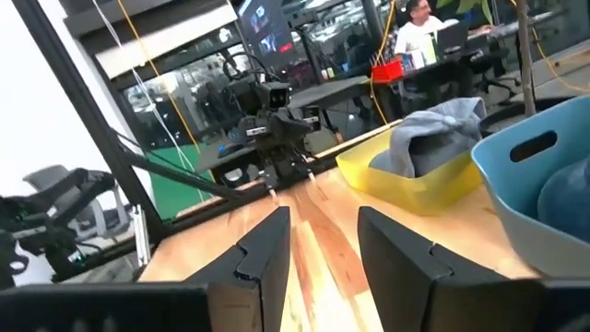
How far is the spot at pixel (x=178, y=244) from me, looking through this camera? Use metres. Tell me briefly.
It's roughly 0.70 m from the lens.
Which one's further back, the spot at pixel (x=390, y=88) or the spot at pixel (x=407, y=293)? Tell me briefly.
The spot at pixel (x=390, y=88) is deeper.
Tell me the distance from the viewpoint to the spot at pixel (x=281, y=277). Use metres. Tell me briefly.
Estimated at 0.08 m.
What is the distance between the spot at pixel (x=407, y=293) and the spot at pixel (x=407, y=71), measured point to point? Use metres. Tell me briefly.
My estimate is 2.68 m.
The spot at pixel (x=118, y=90) — depth? Use metres. Tell me briefly.
About 3.41 m from the camera.
From the camera, how far is the spot at pixel (x=348, y=21)? Use metres. Tell me briefly.
Its depth is about 3.86 m.
Distance, the spot at pixel (x=281, y=277) to the spot at pixel (x=348, y=21)? Use metres. Tell me briefly.
Around 4.27 m, point to point.
Please tell me the depth of the spot at pixel (x=407, y=71) as seen from the camera. Use metres. Tell me briefly.
Roughly 2.48 m.
